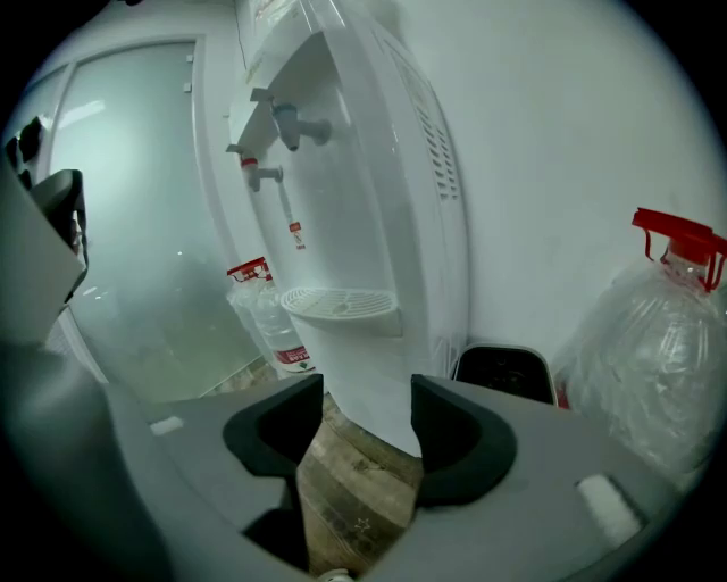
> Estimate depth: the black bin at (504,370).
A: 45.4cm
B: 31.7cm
B
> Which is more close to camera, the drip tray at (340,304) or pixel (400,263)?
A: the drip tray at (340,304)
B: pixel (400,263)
B
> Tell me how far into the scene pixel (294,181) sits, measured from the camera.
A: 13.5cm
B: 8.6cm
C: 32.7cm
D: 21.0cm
D
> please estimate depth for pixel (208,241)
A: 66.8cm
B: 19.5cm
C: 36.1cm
A
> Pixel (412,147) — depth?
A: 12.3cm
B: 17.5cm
A
